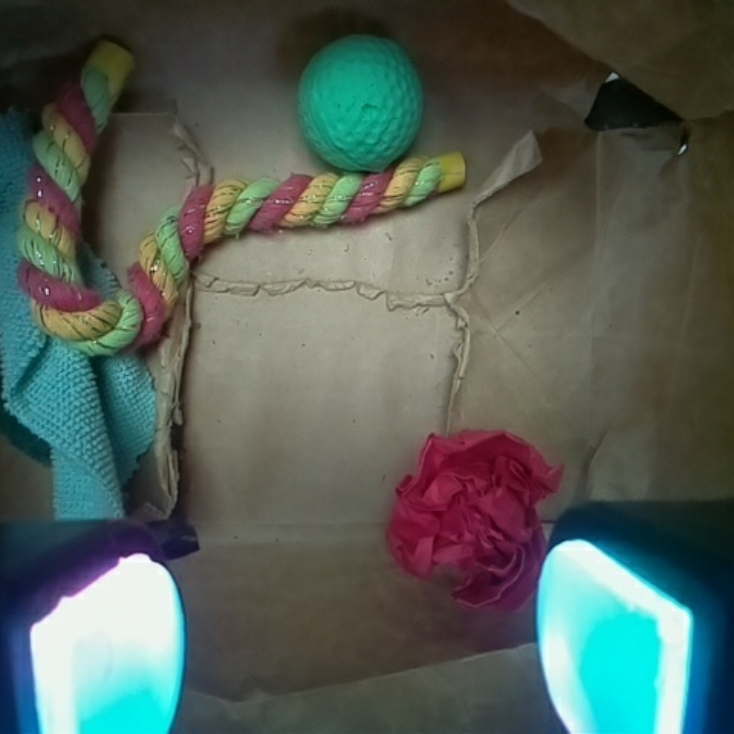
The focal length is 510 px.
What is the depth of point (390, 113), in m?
0.159
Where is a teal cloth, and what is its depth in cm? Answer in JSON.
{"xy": [37, 344], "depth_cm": 15.4}
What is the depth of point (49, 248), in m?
0.154
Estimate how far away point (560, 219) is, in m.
0.194
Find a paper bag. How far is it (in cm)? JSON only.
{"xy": [320, 381], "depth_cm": 20.3}
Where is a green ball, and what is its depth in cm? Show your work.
Pixel: (361, 103)
Edges: (297, 103), (422, 103)
Size in the image = 422 - 297 = 125 px
True size ≈ 4.2 cm
Depth = focal length · true size / size in the image = 510 · 4.2 / 125 = 17.1 cm
